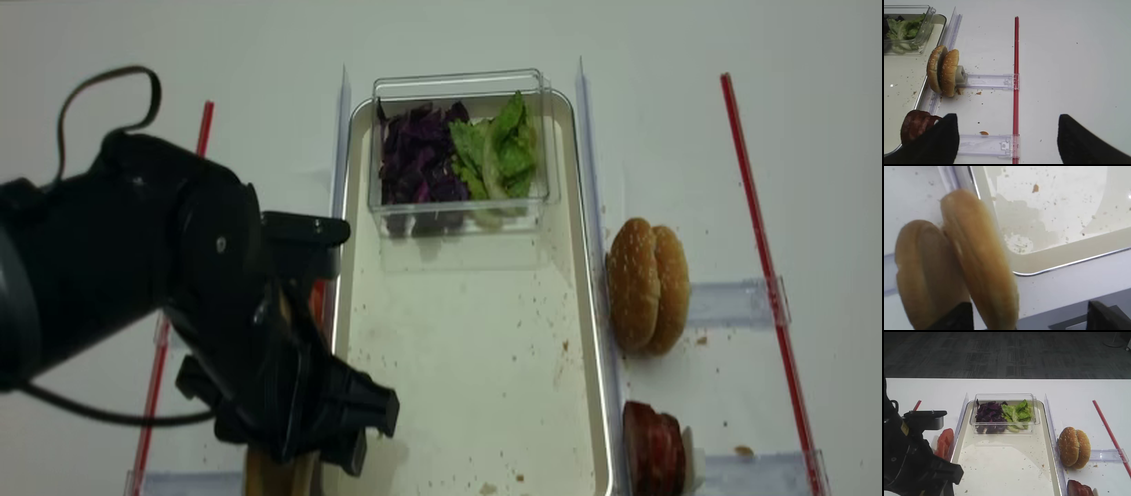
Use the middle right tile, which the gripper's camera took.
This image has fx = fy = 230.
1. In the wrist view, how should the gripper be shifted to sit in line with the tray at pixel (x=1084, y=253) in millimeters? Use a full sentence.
The sideways and vertical offset from the gripper's axis to the tray at pixel (x=1084, y=253) is 49 mm right and 8 mm up.
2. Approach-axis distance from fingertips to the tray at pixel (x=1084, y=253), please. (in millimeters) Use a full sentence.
In the pointing direction, the distance still to close between the jaws and the tray at pixel (x=1084, y=253) is 85 mm.
